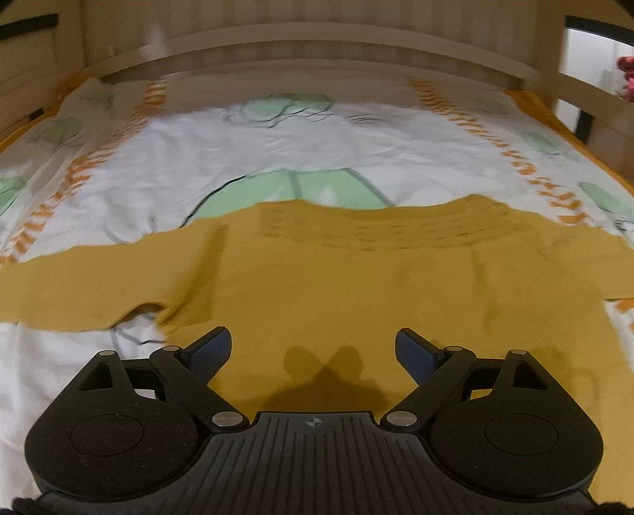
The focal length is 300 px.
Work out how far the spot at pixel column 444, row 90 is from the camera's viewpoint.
73.3 cm
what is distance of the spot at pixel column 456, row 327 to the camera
18.2 cm
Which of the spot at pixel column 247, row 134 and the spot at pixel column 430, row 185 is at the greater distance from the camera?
The spot at pixel column 247, row 134
